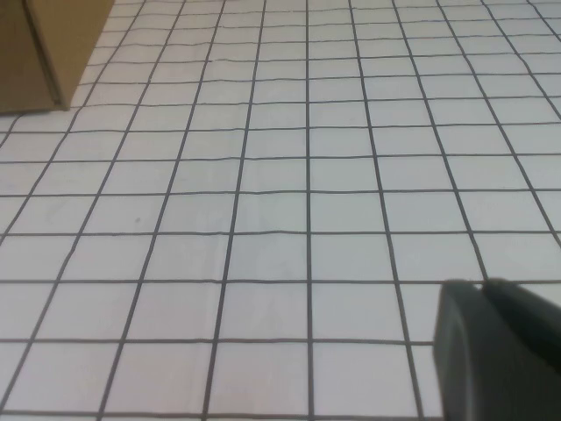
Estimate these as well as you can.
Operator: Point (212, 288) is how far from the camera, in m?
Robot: Approx. 0.294 m.
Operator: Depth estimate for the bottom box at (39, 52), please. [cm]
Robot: Approx. 40.7 cm.
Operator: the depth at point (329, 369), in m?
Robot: Approx. 0.252 m.
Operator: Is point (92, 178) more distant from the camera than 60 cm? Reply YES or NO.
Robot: NO.
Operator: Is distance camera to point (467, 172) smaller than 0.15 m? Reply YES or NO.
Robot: NO.
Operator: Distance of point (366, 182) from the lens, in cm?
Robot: Approx. 35.5 cm.
